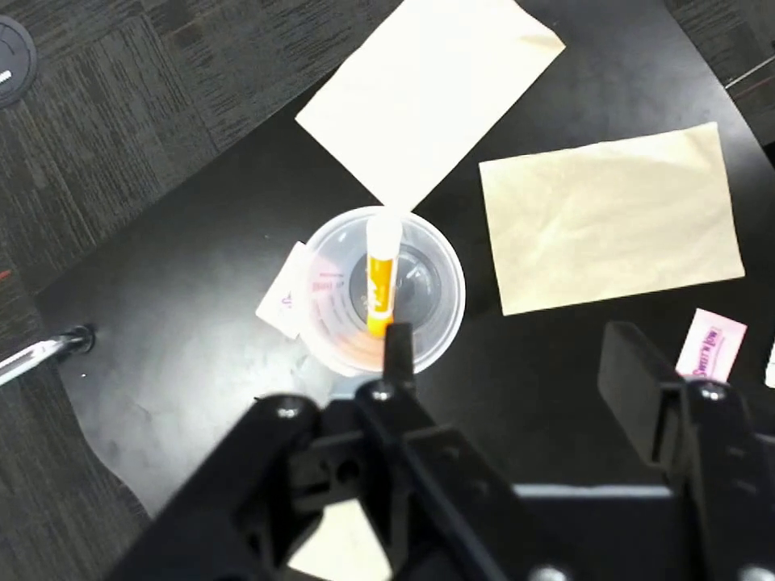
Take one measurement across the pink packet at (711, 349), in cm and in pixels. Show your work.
Physical size ≈ 3.5 cm
Edges: (686, 339), (735, 358)
Size in pixels = √((735 − 686)² + (358 − 339)²) = 53 px
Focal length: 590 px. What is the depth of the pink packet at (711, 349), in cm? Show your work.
Depth = focal length × physical size / size in pixels = 590 × 3.5 / 53 = 39.0 cm
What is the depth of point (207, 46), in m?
1.368
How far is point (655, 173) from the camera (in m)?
0.404
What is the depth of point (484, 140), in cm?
41.3
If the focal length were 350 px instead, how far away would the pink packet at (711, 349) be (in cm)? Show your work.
Depth = focal length × physical size / size in pixels = 350 × 3.5 / 53 = 23.1 cm
